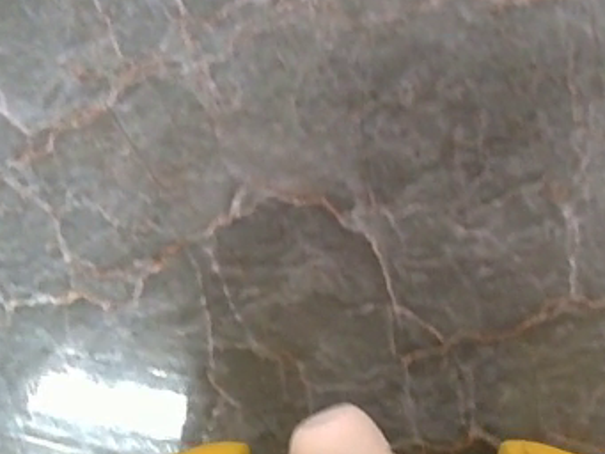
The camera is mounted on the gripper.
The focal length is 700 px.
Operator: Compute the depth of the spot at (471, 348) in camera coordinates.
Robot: 89 millimetres
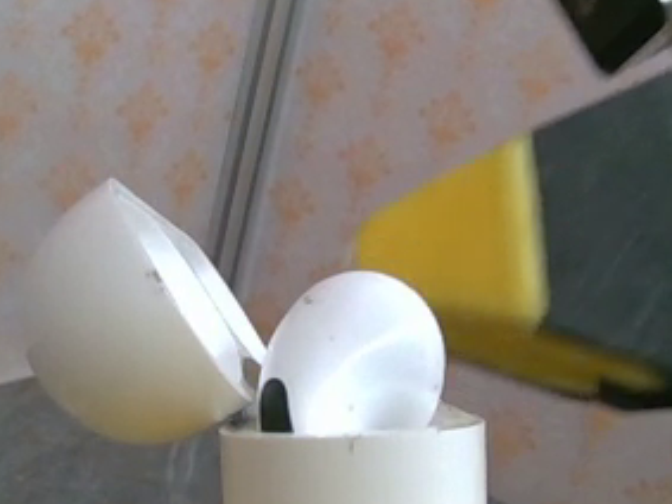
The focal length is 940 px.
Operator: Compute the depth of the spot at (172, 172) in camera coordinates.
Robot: 891 millimetres
